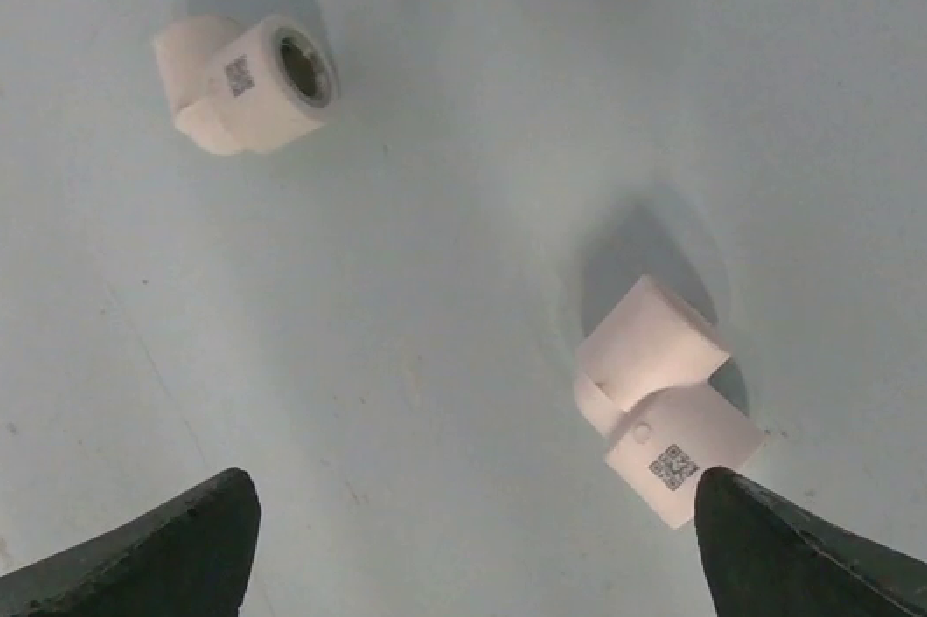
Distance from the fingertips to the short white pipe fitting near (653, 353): 3.2 inches.
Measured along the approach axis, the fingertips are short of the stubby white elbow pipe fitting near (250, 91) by 6.0 inches.
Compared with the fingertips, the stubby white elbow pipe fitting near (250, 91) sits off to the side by 2.9 inches to the left.
